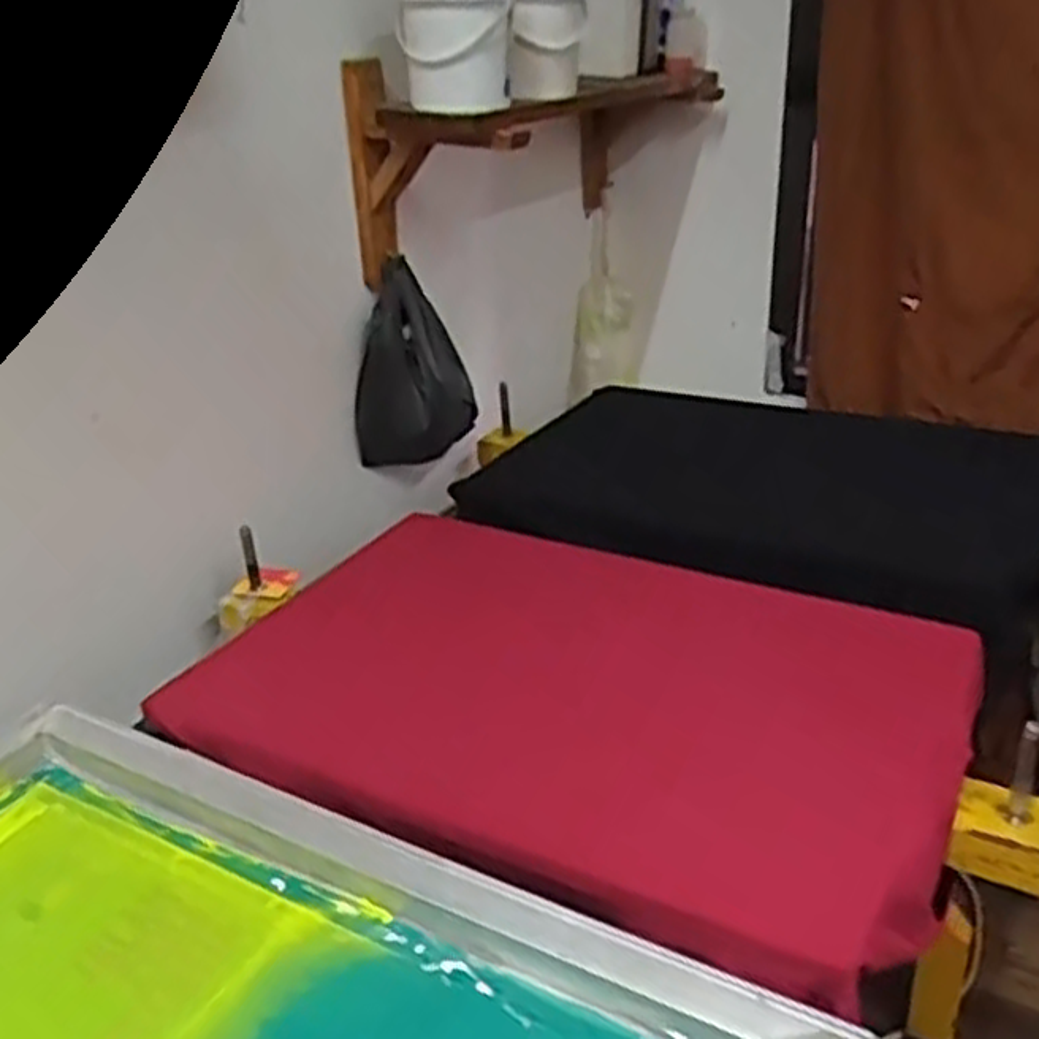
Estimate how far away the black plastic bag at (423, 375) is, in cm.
131.1
